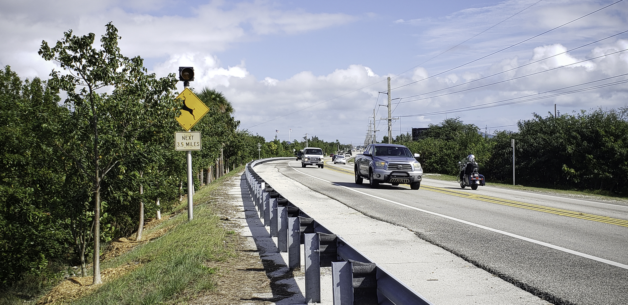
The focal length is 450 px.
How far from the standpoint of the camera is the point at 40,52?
340 inches

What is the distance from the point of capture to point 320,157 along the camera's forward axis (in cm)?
4672

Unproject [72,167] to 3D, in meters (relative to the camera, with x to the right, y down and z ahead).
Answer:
(-5.61, 0.34, 10.52)

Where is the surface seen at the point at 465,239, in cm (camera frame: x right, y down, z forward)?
(272, 156, 814)

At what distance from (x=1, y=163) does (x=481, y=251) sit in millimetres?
19523

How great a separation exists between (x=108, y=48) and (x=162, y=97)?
4.67 ft

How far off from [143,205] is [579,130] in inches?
864

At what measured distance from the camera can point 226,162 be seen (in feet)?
207

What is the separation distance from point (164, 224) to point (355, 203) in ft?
21.7

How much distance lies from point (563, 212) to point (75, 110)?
1185 cm

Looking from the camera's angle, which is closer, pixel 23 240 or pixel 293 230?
pixel 293 230

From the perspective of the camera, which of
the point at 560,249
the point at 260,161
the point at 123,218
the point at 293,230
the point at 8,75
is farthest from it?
the point at 260,161

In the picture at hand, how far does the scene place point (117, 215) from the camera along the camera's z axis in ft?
68.5

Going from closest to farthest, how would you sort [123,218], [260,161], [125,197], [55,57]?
[55,57] < [125,197] < [123,218] < [260,161]

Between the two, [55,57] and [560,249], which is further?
[55,57]

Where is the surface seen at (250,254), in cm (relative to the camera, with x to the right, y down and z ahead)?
(-100, 160, 712)

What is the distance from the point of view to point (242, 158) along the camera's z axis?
2441 inches

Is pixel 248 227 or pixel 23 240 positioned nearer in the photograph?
pixel 248 227

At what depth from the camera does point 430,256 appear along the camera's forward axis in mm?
6840

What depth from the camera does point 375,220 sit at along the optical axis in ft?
34.8

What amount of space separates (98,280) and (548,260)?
7816 millimetres

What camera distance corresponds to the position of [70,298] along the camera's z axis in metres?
8.10

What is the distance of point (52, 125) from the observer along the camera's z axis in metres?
8.59
